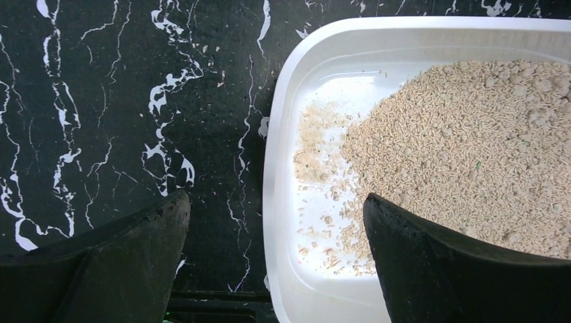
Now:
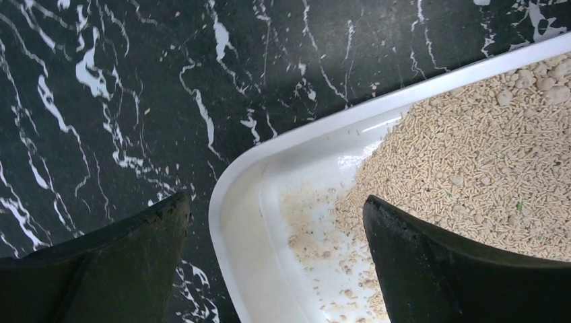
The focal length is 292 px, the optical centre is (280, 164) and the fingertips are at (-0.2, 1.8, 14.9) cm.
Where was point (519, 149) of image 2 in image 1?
[489, 121]
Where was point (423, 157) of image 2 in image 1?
[427, 108]
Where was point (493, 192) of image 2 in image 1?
[465, 149]
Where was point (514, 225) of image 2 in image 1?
[470, 180]
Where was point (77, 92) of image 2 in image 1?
out of view
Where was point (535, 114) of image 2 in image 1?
[504, 99]
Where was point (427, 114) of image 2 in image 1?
[439, 77]
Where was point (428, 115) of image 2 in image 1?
[439, 78]
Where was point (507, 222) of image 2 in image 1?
[467, 176]
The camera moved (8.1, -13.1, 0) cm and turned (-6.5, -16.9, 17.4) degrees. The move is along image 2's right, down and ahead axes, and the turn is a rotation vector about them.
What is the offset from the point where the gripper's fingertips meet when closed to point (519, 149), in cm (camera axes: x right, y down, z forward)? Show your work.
In image 1: (489, 121)
Lens distortion: small
Without the rotation = (489, 121) rotated by (6.5, 16.9, -17.4) degrees = (633, -34)
Parallax in y = -34 - 149 = -183 px
Pixels from centre = -34 - 164 = -198 px
Depth = (focal length * move down - pixels from centre * move ahead) / parallax = (292 * (-13.1) - (-198) * 0) / (-183) = (-3825.2 - 0) / (-183) = -3825.2 / (-183) = 20.9 cm
Right of the camera ~ 17.4 cm
Down from the camera ~ -1.1 cm
From the fingertips = (right, down, depth) - fingertips = (17.4, -1.1, 20.9) - (-0.2, 1.8, 14.9) = (17.6, -2.9, 6.0) cm
Between the fingers? no
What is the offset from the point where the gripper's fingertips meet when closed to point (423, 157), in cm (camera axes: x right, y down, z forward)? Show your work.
In image 1: (427, 108)
Lens distortion: small
Without the rotation = (427, 108) rotated by (6.5, 16.9, -17.4) degrees = (528, -13)
Parallax in y = -13 - 157 = -170 px
Pixels from centre = -13 - 164 = -177 px
Depth = (focal length * move down - pixels from centre * move ahead) / parallax = (292 * (-13.1) - (-177) * 0) / (-170) = (-3825.2 - 0) / (-170) = -3825.2 / (-170) = 22.5 cm
Right of the camera = (x - centre x) * depth / focal length = (423 - 280) * 22.5 / 292 = 11.0 cm
Down from the camera = (y - centre y) * depth / focal length = (157 - 164) * 22.5 / 292 = -0.5 cm
From the fingertips = (right, down, depth) - fingertips = (11.0, -0.5, 22.5) - (-0.2, 1.8, 14.9) = (11.2, -2.3, 7.6) cm
Between the fingers? no
